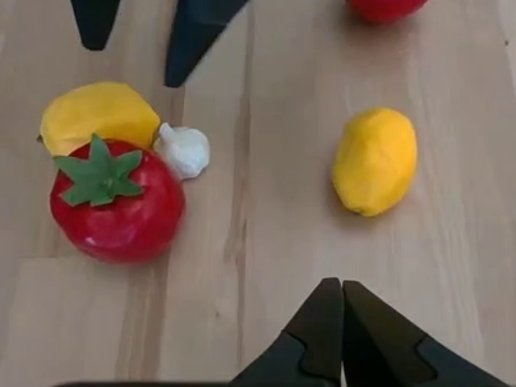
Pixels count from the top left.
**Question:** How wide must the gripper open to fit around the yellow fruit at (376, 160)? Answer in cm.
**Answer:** Close to 4.6 cm.

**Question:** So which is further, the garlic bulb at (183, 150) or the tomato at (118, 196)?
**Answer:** It's the garlic bulb.

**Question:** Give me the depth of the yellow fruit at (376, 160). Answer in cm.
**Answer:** I'd estimate 22.7 cm.

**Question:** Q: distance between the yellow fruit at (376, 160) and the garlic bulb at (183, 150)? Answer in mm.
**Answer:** Estimated: 118 mm.

